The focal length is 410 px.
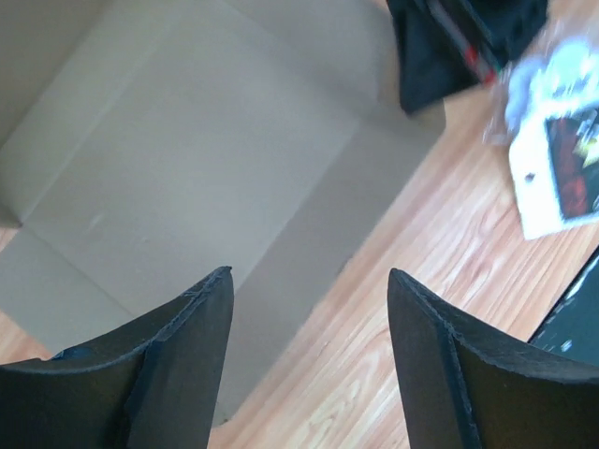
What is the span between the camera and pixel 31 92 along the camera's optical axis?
346 mm

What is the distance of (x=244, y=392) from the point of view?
0.315 m

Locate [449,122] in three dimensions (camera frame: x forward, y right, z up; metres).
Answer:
(0.313, 0.118, 0.080)

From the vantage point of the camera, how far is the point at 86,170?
344 mm

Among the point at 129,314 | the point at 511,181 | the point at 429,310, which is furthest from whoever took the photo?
the point at 129,314

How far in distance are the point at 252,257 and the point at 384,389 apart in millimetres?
143

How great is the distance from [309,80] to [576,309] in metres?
0.270

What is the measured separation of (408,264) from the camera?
30.9 centimetres

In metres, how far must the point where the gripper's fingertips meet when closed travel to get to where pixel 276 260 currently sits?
0.172

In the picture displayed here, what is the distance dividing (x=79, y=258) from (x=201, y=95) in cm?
16.9

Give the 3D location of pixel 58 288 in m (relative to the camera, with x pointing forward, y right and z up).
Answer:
(0.339, -0.199, -0.053)

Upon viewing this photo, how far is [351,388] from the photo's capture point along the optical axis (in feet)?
1.005

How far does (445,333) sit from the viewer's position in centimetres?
8.7

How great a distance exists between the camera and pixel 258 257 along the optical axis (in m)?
0.322

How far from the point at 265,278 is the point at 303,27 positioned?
20.7cm

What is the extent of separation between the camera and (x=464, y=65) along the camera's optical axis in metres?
0.208

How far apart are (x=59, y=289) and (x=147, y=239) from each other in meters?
0.086

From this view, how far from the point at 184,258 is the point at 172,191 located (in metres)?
0.056

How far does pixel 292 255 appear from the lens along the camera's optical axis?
31.9 centimetres

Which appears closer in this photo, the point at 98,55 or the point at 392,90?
the point at 392,90

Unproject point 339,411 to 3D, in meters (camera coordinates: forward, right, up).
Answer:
(0.306, 0.030, -0.143)

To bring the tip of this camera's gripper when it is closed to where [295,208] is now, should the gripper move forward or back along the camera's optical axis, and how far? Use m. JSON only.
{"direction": "forward", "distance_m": 0.172}

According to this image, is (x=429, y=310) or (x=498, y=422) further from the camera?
(x=429, y=310)

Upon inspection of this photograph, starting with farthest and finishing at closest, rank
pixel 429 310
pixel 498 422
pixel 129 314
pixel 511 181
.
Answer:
pixel 129 314 > pixel 511 181 > pixel 429 310 > pixel 498 422

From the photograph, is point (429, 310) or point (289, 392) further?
point (289, 392)

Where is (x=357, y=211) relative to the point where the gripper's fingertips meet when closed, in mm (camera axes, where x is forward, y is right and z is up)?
(167, 42, 29)

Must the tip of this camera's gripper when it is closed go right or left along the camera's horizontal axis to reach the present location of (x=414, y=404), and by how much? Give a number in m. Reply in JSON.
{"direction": "right", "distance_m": 0.027}
